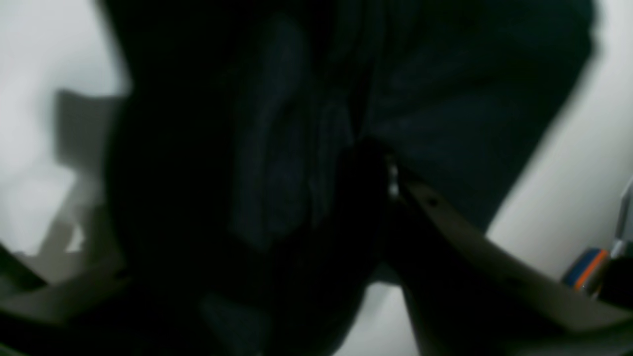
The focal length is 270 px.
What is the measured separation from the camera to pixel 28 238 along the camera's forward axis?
98 millimetres

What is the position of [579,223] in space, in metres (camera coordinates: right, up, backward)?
(0.369, -0.064, -0.376)

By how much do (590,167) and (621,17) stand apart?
16.6cm

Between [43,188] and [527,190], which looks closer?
[43,188]

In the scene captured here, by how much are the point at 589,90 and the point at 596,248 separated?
1.204ft

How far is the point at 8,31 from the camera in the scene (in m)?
0.082

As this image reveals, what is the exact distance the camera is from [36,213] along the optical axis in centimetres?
9.8

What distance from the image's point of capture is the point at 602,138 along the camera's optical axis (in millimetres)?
307

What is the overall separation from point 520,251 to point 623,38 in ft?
0.767

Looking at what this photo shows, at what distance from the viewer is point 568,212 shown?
34.3 cm

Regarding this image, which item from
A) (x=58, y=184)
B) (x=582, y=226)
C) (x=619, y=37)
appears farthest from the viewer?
(x=582, y=226)

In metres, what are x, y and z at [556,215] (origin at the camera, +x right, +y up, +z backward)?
(0.290, -0.045, -0.326)

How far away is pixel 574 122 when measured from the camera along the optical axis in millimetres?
263

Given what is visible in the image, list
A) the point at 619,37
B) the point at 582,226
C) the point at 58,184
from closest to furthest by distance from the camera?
the point at 58,184 < the point at 619,37 < the point at 582,226

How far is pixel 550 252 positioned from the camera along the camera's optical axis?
1.195ft

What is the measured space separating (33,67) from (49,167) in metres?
0.033

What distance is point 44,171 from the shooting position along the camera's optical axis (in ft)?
0.312

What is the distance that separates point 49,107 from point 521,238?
1.300 ft

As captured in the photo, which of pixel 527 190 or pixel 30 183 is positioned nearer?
pixel 30 183

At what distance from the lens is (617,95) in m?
0.287

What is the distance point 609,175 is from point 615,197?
8.3 cm

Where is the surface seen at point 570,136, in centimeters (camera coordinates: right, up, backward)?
(25.4, 4.2, -26.9)

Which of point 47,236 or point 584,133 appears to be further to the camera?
point 584,133
